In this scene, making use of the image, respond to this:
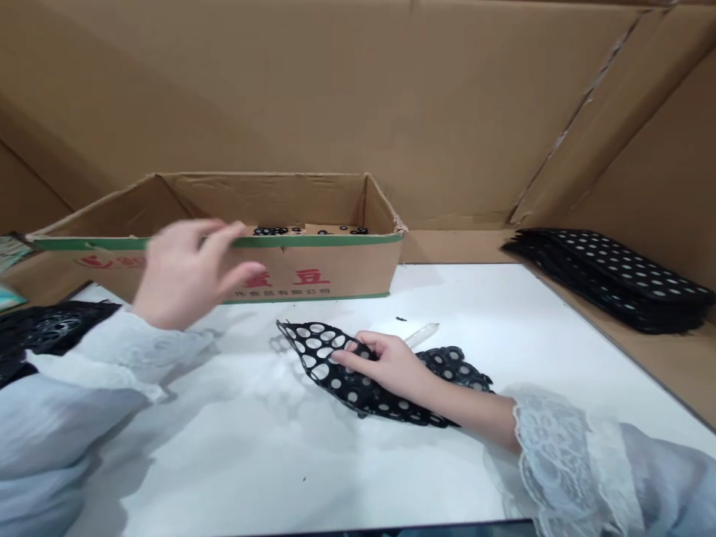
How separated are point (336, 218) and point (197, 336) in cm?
46.7

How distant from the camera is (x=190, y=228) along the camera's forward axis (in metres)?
0.219

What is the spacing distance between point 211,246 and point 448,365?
1.033 feet

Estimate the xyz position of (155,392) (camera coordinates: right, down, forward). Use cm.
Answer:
(-17.1, 14.0, 19.4)

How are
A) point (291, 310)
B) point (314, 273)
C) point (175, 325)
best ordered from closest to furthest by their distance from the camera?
1. point (175, 325)
2. point (314, 273)
3. point (291, 310)

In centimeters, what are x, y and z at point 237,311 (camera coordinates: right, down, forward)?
(-18.9, 8.9, 36.5)

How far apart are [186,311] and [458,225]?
603 millimetres

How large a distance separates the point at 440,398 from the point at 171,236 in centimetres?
31.3

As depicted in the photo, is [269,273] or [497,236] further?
[497,236]

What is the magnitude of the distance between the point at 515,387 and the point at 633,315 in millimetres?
247

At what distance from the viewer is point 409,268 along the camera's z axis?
18.50 inches

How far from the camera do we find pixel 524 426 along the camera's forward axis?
0.192 m

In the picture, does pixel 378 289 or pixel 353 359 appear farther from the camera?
pixel 378 289

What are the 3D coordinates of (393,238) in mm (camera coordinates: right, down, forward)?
(41, -47, 279)

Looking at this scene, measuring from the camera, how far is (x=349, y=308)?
370 millimetres

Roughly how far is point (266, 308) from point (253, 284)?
2.68 inches

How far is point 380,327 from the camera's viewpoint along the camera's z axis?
0.339 meters

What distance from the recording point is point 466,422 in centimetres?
20.9

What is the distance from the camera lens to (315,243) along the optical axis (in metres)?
0.272

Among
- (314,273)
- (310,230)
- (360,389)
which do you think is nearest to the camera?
(360,389)

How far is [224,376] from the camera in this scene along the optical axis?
27.3 cm

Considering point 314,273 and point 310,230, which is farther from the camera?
point 310,230

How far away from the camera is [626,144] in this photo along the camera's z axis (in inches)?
18.32
